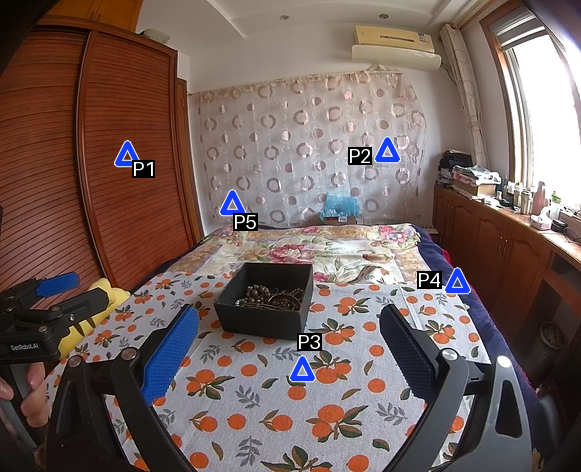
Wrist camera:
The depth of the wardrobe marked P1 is 82.8 centimetres.
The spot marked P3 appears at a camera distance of 25.1 centimetres.
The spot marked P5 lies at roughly 228.8 centimetres from the camera.
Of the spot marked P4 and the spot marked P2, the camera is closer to the spot marked P4.
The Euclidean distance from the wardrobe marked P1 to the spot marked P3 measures 117.5 centimetres.
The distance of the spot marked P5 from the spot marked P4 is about 210.7 centimetres.
